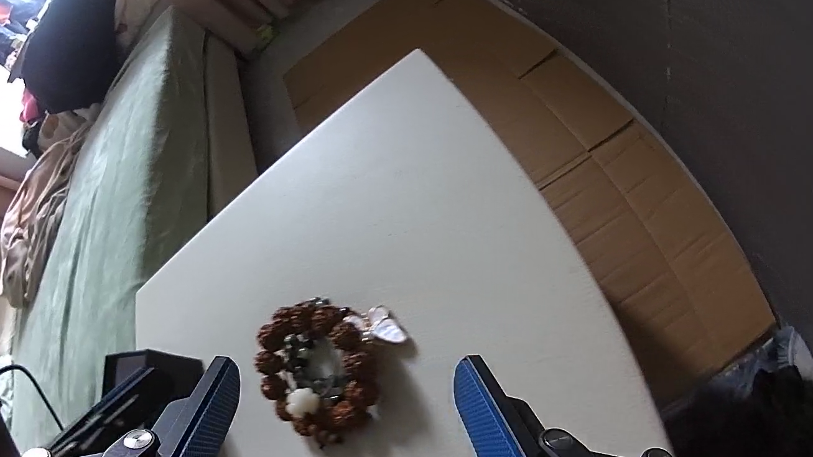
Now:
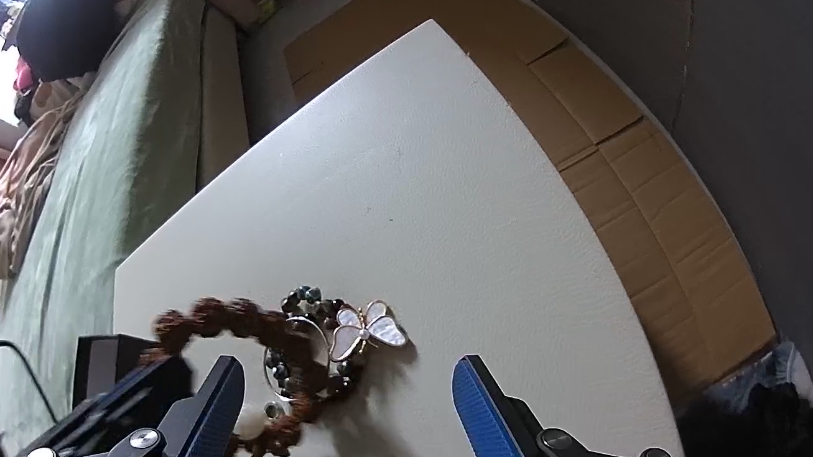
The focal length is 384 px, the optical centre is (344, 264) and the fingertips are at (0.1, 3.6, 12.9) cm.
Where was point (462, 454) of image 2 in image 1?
[465, 447]
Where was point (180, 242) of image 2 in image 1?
[198, 264]
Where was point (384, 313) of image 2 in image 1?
[386, 316]
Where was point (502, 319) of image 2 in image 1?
[500, 322]
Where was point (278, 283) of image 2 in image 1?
[292, 297]
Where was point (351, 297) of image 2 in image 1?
[357, 305]
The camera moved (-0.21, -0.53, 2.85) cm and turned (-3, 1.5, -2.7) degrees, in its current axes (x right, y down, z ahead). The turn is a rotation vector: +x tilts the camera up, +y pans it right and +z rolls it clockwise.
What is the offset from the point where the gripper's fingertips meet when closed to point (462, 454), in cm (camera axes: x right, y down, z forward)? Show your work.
In image 1: (465, 447)
Lens distortion: too large to triangulate
Depth ≈ 15.7 cm
Right of the camera ≈ 5.5 cm
Down from the camera ≈ 8.8 cm
Offset = (right, down, depth) − fingertips = (5.5, 8.8, 15.7) − (0.1, 3.6, 12.9) = (5.4, 5.2, 2.8) cm
Between the fingers? no
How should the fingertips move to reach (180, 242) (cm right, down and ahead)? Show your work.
In image 1: (198, 264)
Lens distortion: small
Corrected for the turn = (198, 264) rotated by (3, -1.5, 2.7) degrees = (187, 237)
Shift in x = 187 − 180 = 7 px, too small to triangulate
Depth ≈ 34.1 cm
Right of the camera ≈ -15.6 cm
Down from the camera ≈ -2.2 cm
Offset = (right, down, depth) − fingertips = (-15.6, -2.2, 34.1) − (0.1, 3.6, 12.9) = (-15.7, -5.8, 21.2) cm
Between the fingers? no
